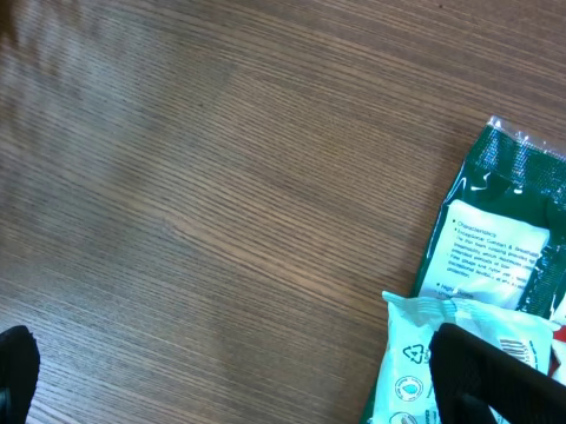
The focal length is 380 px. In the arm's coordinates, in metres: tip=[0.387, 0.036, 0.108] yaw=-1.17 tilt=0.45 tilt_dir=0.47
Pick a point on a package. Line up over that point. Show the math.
Package: pixel (517, 331)
Going straight down, the gripper lands at: (242, 271)
Gap right in the image ≈ 0.136 m
Gap up in the image ≈ -0.024 m
Image right, in the arm's axes = (cos(yaw), sin(yaw)) = (cos(-1.17), sin(-1.17)) = (0.390, -0.921)
Image up, in the arm's axes = (-sin(yaw), cos(yaw)) = (0.921, 0.390)
Move = gap right × image right + gap up × image up = 0.136 × (0.390, -0.921) + (-0.024) × (0.921, 0.390) = (0.031, -0.135) m
New position = tip + move = (0.387, 0.036) + (0.031, -0.135) = (0.418, -0.099) m
Distance to move = √(0.031² + (-0.135)²) = 0.139 m
Lined up before the move (within 0.02 m)? 0.139 ≥ 0.02, so no
